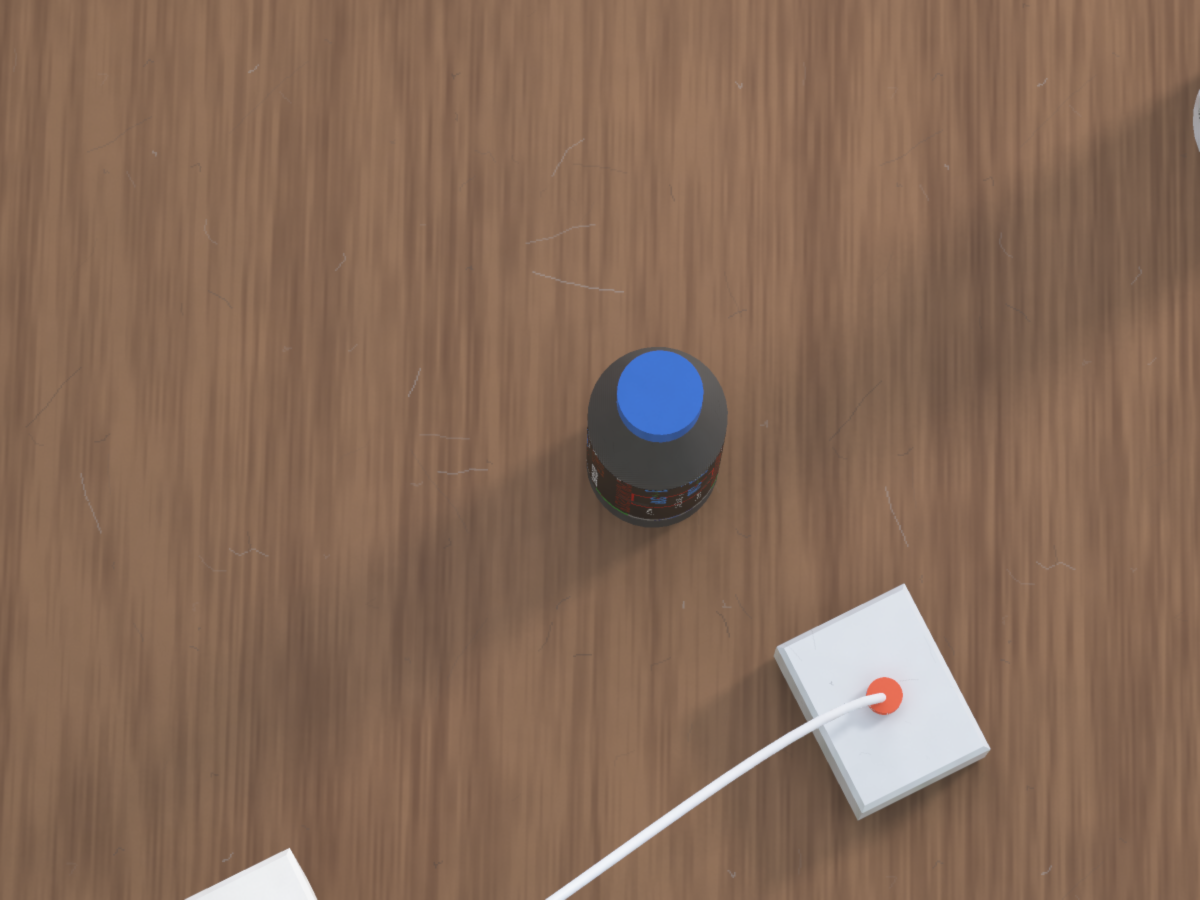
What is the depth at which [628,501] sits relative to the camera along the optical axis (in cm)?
155.9

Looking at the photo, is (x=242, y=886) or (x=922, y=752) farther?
(x=922, y=752)

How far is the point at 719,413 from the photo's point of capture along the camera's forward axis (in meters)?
1.51

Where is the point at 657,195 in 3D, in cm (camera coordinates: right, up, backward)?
(2.2, 9.7, -162.6)

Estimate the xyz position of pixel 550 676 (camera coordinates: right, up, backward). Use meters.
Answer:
(-0.018, -0.084, -1.589)

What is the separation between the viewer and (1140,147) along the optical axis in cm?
163.1

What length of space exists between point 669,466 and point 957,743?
155mm

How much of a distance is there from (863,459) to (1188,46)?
0.21m

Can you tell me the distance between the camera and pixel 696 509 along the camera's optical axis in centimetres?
159.7

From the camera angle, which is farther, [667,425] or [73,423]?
[73,423]

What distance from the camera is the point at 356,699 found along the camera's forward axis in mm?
1586

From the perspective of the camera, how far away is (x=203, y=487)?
1.60 metres

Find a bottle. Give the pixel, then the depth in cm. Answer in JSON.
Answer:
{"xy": [655, 436], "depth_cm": 148.4}

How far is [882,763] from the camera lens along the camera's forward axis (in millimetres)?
1556

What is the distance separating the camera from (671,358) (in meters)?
1.49

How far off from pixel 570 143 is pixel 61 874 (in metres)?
0.34

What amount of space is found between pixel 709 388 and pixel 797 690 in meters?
0.13

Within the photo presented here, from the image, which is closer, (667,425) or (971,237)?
(667,425)
